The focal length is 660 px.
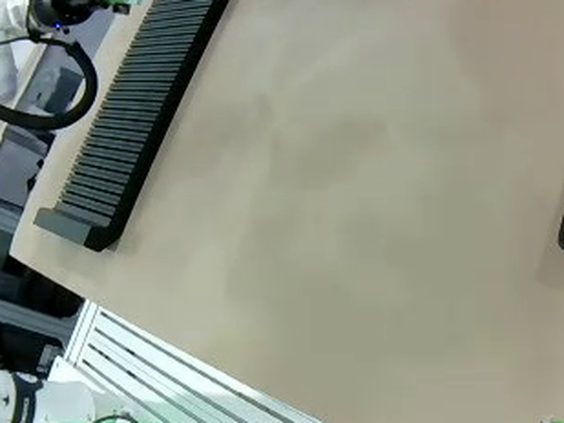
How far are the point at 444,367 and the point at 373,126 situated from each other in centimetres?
26.4

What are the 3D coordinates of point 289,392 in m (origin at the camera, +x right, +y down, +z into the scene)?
(0.006, 0.172, 0.606)

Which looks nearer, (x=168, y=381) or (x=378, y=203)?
(x=378, y=203)

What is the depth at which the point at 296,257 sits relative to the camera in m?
0.664

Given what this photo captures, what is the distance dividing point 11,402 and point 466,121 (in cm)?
75.8

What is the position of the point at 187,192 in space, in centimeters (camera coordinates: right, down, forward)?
(-12.0, -2.5, 82.1)

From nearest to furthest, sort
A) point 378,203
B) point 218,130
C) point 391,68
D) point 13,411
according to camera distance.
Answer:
1. point 378,203
2. point 391,68
3. point 218,130
4. point 13,411

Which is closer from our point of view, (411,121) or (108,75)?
(411,121)

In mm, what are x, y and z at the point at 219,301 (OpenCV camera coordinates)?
(-68, 98, 710)

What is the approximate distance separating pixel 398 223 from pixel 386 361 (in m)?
0.130

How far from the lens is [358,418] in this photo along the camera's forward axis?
549 millimetres

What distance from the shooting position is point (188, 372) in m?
0.924

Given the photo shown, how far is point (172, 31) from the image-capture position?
96.1 cm

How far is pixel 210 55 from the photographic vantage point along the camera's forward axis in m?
0.906

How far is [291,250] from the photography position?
2.202 feet

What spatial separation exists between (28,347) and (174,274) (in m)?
2.112

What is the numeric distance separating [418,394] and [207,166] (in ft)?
1.353

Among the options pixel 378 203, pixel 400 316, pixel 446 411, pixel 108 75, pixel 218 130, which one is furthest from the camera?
pixel 108 75

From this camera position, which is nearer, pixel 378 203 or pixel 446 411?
pixel 446 411

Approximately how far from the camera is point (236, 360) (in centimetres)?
66.6

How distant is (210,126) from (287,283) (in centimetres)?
27.4

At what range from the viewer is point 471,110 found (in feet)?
1.942

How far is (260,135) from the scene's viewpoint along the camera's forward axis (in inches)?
30.38
